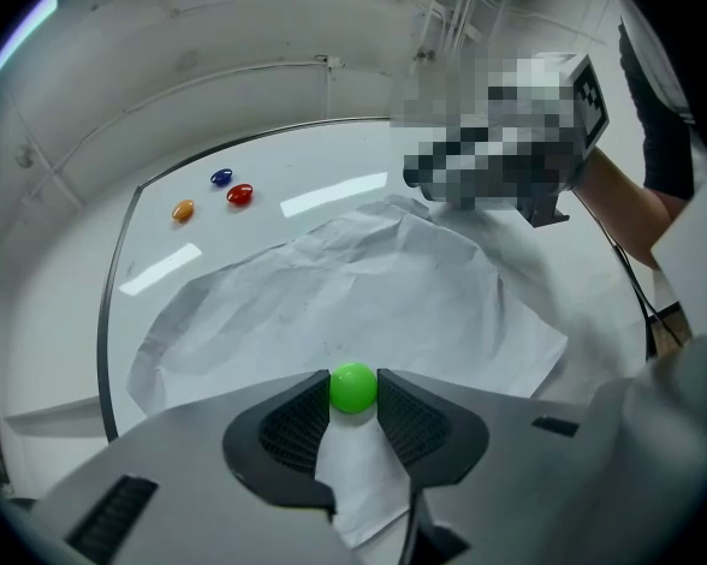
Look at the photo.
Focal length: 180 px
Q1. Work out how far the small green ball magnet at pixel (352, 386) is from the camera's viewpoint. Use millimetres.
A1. about 105 mm

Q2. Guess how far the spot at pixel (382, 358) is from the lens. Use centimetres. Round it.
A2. about 11 cm

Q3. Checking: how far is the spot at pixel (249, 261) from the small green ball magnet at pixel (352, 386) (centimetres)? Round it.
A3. about 12 cm

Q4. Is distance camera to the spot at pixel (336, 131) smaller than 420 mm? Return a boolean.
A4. true

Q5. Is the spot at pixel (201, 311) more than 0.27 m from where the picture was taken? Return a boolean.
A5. false

